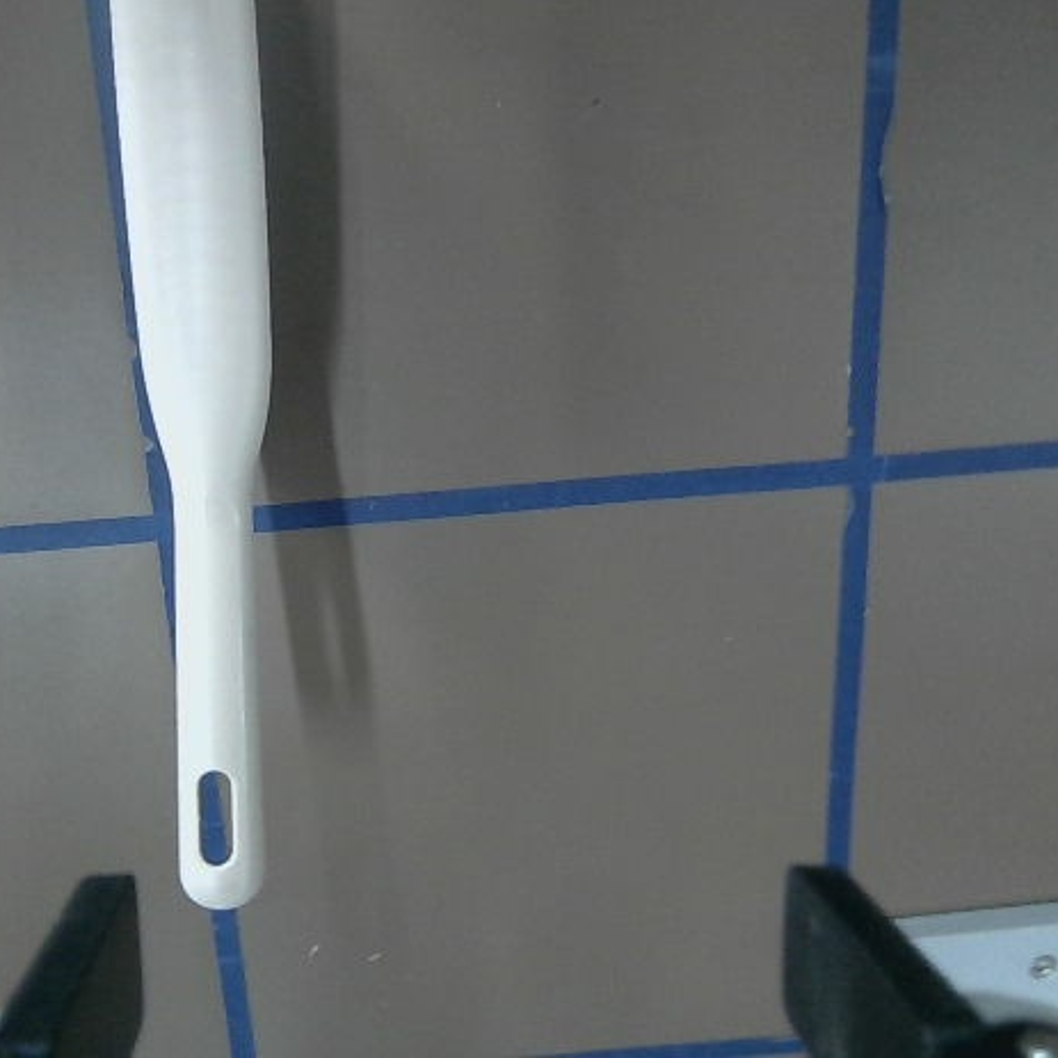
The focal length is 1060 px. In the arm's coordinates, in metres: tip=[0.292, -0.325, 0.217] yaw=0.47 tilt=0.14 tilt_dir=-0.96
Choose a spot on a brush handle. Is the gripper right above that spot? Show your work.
Brush handle: at (186, 76)
Spot straight below the gripper: (400, 535)
Offset right in the picture ≈ -0.058 m
Offset up in the picture ≈ 0.144 m
Picture right, in the arm's axes = (cos(yaw), sin(yaw)) = (cos(0.47), sin(0.47)) = (0.892, 0.453)
Picture up, in the arm's axes = (-sin(yaw), cos(yaw)) = (-0.453, 0.892)
Move = offset right · picture right + offset up · picture up = -0.058 · (0.892, 0.453) + 0.144 · (-0.453, 0.892) = (-0.117, 0.102) m
New position = tip + move = (0.292, -0.325) + (-0.117, 0.102) = (0.175, -0.223) m
Distance to move = √((-0.117)² + 0.102²) = 0.155 m
Lined up (within 0.02 m)? 0.155 ≥ 0.02, so no
